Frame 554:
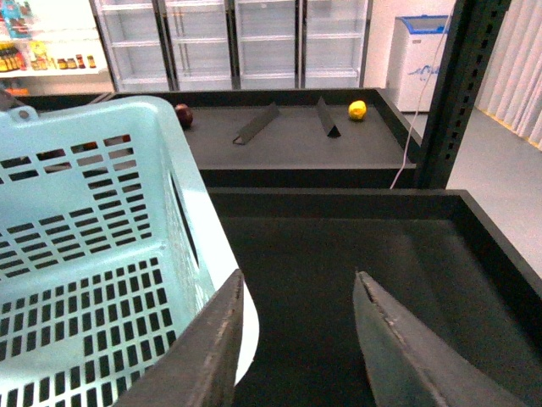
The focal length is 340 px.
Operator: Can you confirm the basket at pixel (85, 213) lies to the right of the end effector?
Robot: No.
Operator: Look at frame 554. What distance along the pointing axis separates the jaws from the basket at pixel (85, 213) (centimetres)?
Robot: 23.4 cm.
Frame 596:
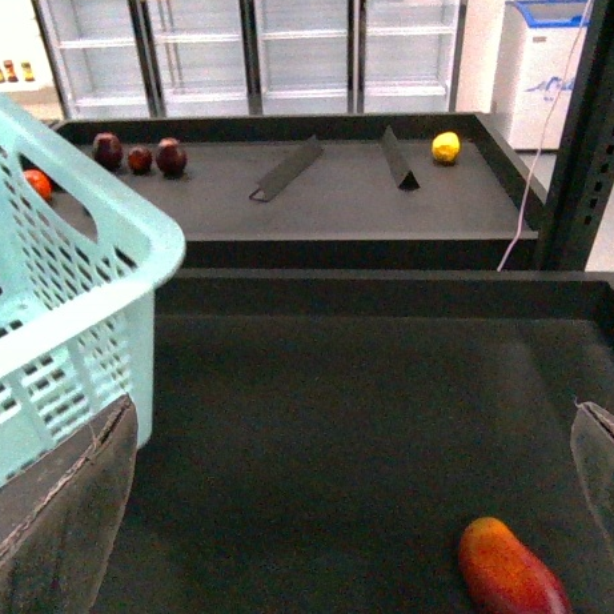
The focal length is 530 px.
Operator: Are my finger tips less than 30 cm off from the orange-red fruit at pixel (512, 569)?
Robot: No.
